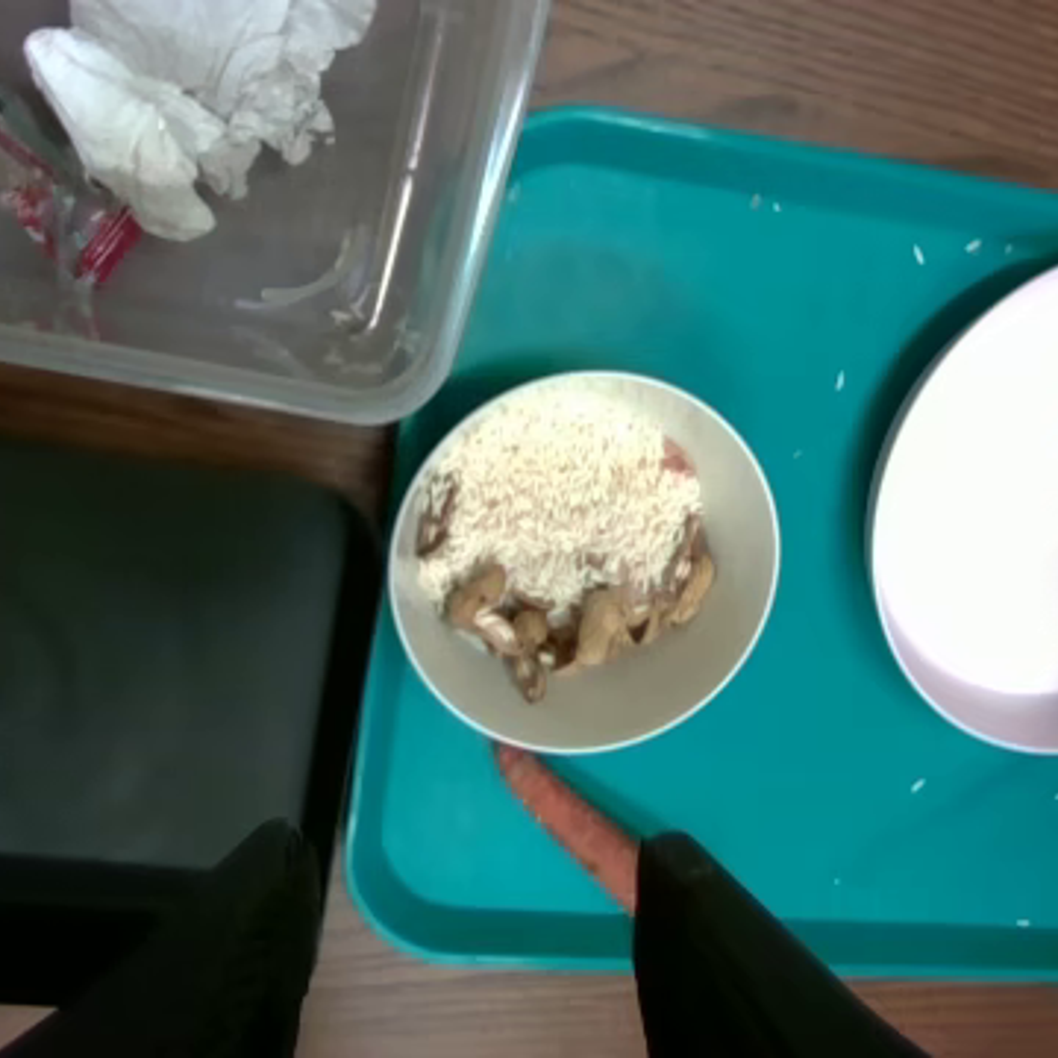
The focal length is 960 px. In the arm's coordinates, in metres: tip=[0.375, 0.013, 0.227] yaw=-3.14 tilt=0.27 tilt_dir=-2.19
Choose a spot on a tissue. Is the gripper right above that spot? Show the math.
Tissue: pixel (198, 74)
Going straight down, the gripper lands at: (369, 466)
Offset right in the image ≈ -0.044 m
Offset up in the image ≈ 0.111 m
Image right, in the arm's axes = (cos(yaw), sin(yaw)) = (cos(-3.14), sin(-3.14)) = (-1.000, -0.002)
Image up, in the arm's axes = (-sin(yaw), cos(yaw)) = (0.002, -1.000)
Move = offset right × image right + offset up × image up = -0.044 × (-1.000, -0.002) + 0.111 × (0.002, -1.000) = (0.044, -0.111) m
Target = tip + move = (0.375, 0.013) + (0.044, -0.111) = (0.419, -0.098) m
Distance to move = √(0.044² + (-0.111)²) = 0.119 m
Lined up (within 0.02 m)? 0.119 ≥ 0.02, so no
